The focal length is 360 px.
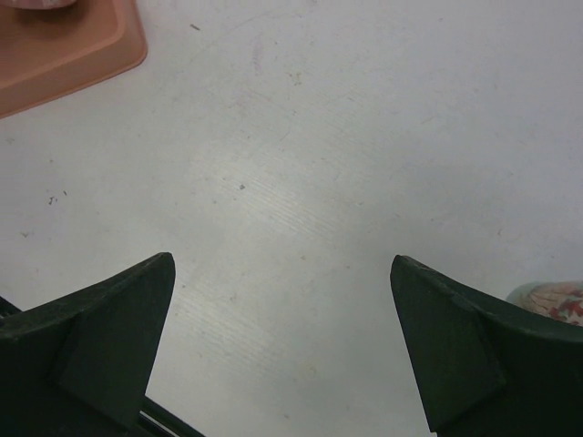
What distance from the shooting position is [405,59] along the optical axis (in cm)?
37.0

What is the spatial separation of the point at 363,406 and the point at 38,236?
0.363 meters

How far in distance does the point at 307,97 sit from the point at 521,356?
0.338 meters

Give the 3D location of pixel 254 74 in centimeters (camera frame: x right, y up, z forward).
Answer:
(-3.7, 15.0, 37.5)

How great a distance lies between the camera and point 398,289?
140 mm

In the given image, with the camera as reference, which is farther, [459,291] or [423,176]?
[423,176]

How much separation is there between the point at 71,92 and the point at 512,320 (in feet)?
1.445

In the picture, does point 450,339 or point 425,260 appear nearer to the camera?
point 450,339

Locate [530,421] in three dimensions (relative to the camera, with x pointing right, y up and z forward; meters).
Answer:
(0.047, -0.040, 0.069)

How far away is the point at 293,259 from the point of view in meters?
0.350

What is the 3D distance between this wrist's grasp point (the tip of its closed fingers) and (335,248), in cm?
20.6

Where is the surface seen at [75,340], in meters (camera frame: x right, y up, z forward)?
(-0.048, -0.028, 0.079)

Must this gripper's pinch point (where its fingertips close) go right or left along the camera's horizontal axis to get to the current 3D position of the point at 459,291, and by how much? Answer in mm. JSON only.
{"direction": "right", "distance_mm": 51}

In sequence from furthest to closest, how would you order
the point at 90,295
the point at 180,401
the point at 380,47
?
the point at 380,47 > the point at 180,401 > the point at 90,295

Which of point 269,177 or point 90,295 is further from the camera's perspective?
point 269,177

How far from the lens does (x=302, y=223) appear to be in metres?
0.354

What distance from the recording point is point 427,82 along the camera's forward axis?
36.6 centimetres

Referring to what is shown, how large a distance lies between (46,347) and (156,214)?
1.003 feet

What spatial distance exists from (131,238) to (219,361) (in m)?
0.150

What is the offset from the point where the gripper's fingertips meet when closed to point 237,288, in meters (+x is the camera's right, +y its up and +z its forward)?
(-0.048, -0.050, 0.200)

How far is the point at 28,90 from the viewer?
1.183 ft

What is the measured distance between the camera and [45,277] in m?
0.359

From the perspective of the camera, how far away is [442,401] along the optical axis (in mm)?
101

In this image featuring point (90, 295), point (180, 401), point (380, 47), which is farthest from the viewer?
point (380, 47)

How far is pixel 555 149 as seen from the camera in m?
0.352

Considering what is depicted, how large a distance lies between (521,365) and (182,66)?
398 millimetres

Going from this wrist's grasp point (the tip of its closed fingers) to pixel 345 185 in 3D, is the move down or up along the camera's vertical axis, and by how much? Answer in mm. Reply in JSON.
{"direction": "up", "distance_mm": 50}
